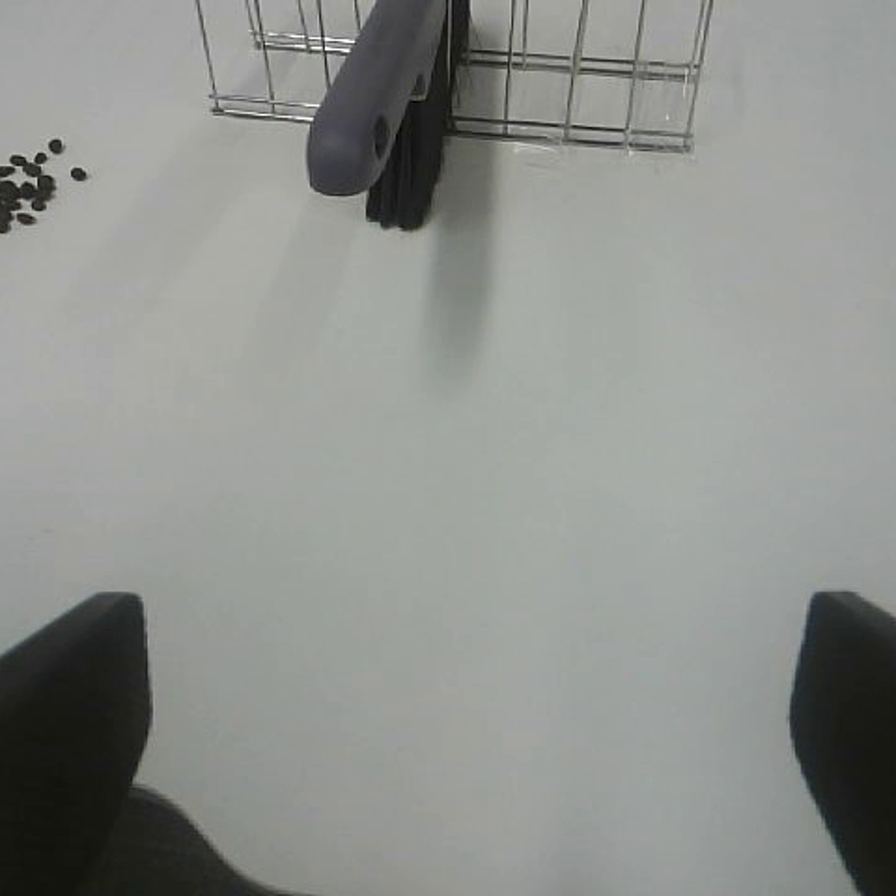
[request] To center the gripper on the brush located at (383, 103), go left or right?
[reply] Relative to the gripper, the brush located at (383, 103) is on the left.
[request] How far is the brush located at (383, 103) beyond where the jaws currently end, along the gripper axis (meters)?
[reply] Along where the gripper points, the separation between its tips and the brush located at (383, 103) is 0.287 metres.
